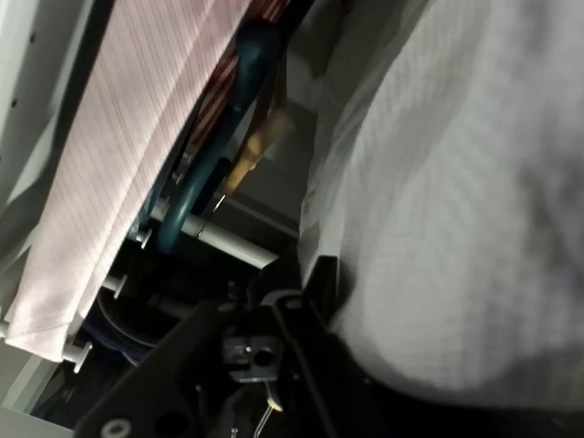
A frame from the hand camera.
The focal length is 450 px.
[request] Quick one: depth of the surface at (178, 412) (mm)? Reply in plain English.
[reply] About 84 mm from the camera.
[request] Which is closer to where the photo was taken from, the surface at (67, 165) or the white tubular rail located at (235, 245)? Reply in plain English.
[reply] The surface at (67, 165) is nearer the lens.
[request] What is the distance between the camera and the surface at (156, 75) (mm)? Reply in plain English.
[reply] Maybe 135 mm.
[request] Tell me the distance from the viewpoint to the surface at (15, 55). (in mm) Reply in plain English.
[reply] 134 mm, roughly.
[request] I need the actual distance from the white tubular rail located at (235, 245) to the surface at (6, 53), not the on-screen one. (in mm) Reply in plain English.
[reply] About 410 mm.
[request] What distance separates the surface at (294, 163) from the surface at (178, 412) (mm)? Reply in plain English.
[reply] Somewhere around 654 mm.
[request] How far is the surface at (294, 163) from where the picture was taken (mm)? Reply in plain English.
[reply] Depth: 725 mm.
